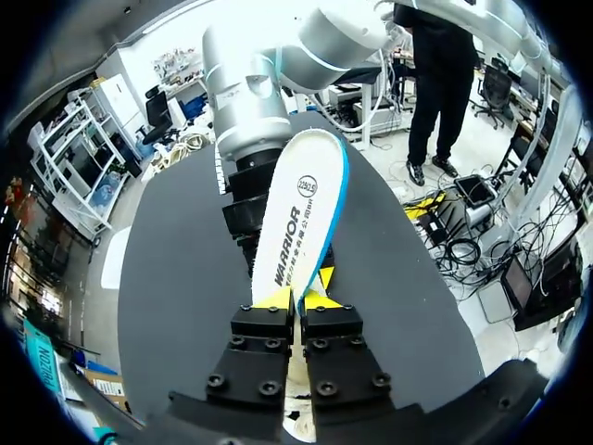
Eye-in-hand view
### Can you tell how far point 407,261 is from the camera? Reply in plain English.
Point 407,261 appears at a camera distance of 26.0 cm.

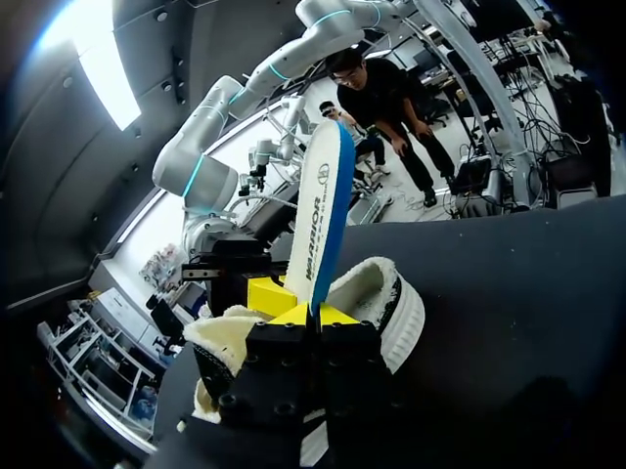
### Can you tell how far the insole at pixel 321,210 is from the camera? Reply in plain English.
The insole at pixel 321,210 appears at a camera distance of 10.2 cm.

